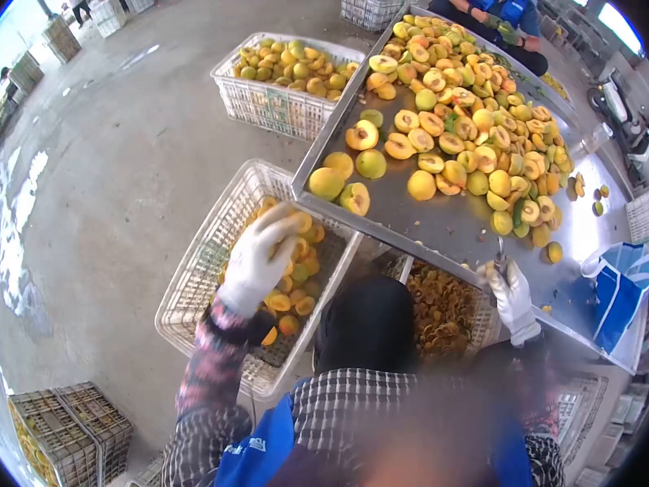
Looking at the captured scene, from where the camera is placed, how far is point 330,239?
0.870 meters

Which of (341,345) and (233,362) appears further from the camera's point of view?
(341,345)

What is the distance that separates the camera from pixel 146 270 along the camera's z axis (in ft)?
2.546

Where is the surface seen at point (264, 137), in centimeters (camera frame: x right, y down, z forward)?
(-24.5, -44.0, 95.3)

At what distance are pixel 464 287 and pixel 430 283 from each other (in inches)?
6.25

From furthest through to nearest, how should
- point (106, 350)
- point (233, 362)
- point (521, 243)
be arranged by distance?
point (106, 350), point (521, 243), point (233, 362)

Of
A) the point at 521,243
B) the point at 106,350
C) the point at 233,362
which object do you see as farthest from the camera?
the point at 106,350

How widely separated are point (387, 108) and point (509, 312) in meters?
0.558

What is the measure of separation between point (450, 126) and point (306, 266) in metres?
0.575

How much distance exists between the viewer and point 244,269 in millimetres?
321

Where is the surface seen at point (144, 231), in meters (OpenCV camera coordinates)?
(-0.722, -0.045, 0.816)

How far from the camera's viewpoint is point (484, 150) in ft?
1.506

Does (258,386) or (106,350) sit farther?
(106,350)

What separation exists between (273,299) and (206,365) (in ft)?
1.273

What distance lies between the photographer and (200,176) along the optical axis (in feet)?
2.942

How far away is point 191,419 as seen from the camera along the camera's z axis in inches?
9.20

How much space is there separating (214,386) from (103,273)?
2.884 ft

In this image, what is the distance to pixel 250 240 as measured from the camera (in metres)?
0.328

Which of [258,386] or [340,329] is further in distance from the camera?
[258,386]

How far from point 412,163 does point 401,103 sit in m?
0.210

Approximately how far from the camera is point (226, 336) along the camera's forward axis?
1.021 feet

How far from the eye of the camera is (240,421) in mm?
256

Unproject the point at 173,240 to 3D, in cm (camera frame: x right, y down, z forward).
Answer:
(-56.4, -0.8, 81.6)
